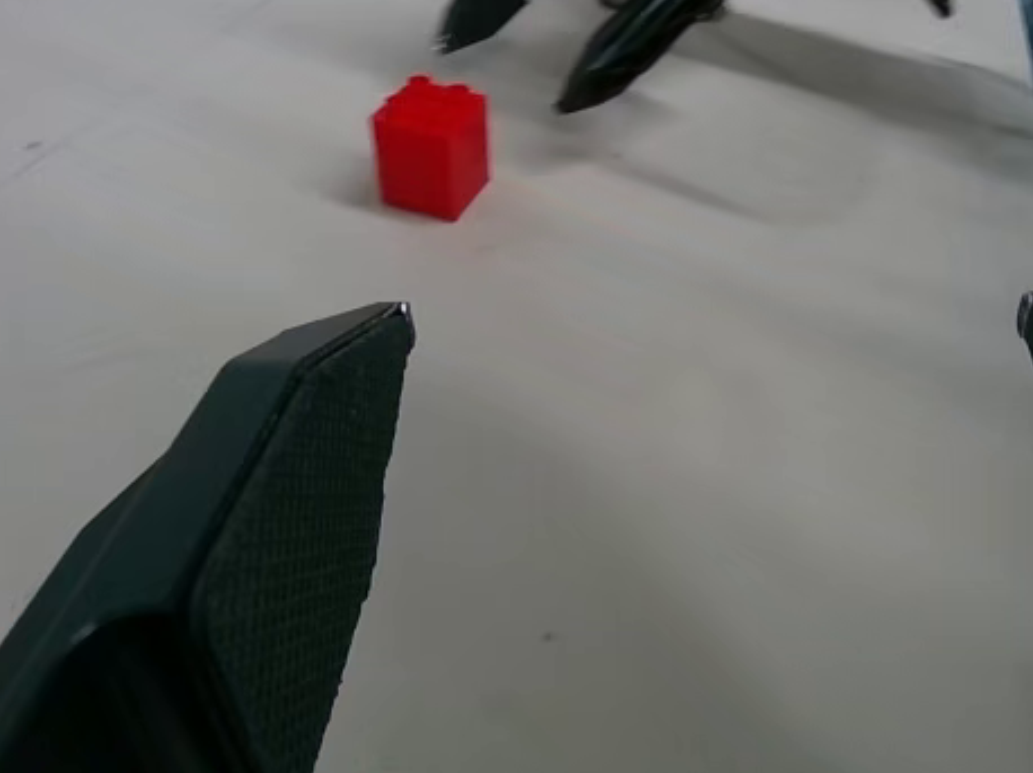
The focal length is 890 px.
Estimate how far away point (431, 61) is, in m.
0.413
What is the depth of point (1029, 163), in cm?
38.8
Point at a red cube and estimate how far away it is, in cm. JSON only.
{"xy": [431, 145], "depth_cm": 30.5}
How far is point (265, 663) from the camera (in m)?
0.065
